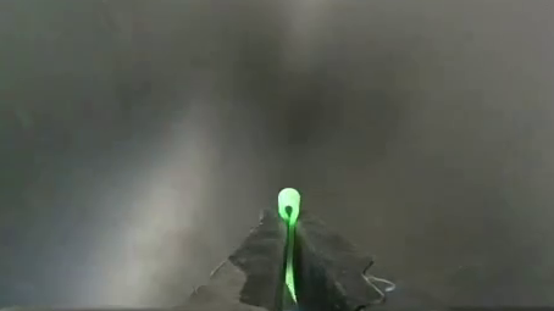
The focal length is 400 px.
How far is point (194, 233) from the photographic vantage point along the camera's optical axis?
15.6 cm

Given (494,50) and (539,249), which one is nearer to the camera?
(494,50)

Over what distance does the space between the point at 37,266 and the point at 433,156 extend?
16.4 centimetres

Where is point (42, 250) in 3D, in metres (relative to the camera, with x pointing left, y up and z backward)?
(0.094, -0.038, -0.152)

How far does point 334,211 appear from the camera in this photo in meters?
0.159

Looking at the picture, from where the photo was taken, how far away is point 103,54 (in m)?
0.129

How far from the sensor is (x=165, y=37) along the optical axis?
12.9cm

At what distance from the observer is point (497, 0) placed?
0.137 meters

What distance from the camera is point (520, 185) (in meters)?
0.163

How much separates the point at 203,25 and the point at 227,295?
9.6 cm

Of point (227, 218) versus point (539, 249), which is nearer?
point (227, 218)

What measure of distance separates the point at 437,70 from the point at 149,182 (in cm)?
11.2

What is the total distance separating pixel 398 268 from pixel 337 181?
5.1cm

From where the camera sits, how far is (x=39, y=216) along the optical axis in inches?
5.78

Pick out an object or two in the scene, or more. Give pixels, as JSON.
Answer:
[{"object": "green band", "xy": [288, 205]}]

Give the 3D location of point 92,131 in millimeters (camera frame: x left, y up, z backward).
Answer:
(66, 9, -138)

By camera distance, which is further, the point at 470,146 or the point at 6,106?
the point at 470,146

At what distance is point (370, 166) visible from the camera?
153 millimetres
